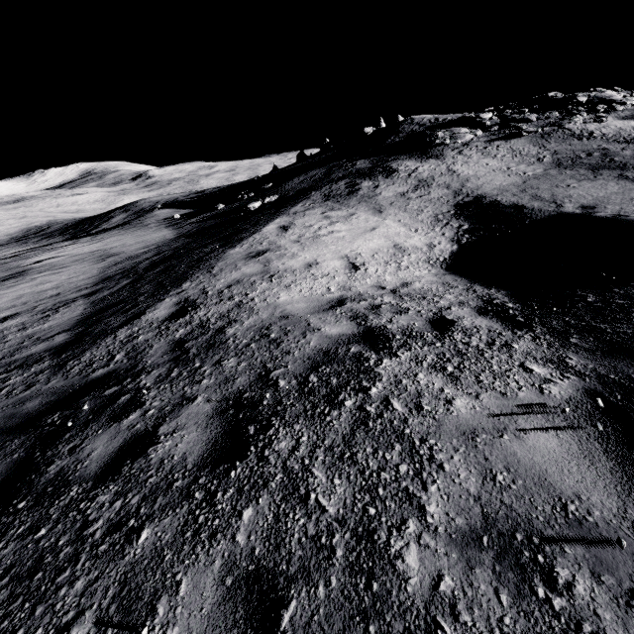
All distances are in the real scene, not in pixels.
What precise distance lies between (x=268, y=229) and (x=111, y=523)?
10.1 metres

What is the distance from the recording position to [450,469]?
222 centimetres

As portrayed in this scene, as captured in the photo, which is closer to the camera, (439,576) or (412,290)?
(439,576)

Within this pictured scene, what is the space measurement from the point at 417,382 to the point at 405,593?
5.87 feet

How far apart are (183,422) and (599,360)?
442 centimetres

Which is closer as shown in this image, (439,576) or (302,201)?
(439,576)

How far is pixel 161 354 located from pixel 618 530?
5.22 meters

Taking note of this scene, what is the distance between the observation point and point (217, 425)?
312 cm

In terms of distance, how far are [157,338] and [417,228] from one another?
901 cm

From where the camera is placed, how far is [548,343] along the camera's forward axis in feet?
12.7

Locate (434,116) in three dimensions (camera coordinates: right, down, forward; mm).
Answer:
(11341, -19380, 30625)

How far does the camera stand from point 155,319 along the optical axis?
20.3ft

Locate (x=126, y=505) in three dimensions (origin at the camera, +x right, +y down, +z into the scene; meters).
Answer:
(-1.48, 1.47, 2.46)

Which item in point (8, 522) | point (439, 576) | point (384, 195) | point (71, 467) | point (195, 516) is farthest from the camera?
point (384, 195)

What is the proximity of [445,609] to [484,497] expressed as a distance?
0.69 m

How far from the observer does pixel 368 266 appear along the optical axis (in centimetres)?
795

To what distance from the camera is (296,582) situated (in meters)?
1.76

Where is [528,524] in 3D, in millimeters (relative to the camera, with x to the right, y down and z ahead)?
(1209, 1186, 1812)

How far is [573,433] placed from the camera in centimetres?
238

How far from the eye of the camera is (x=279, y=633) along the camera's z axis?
62.2 inches

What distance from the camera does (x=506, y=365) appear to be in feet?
11.2

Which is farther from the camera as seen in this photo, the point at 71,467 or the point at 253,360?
the point at 253,360

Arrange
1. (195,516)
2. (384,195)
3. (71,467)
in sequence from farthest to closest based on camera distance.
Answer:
(384,195)
(71,467)
(195,516)
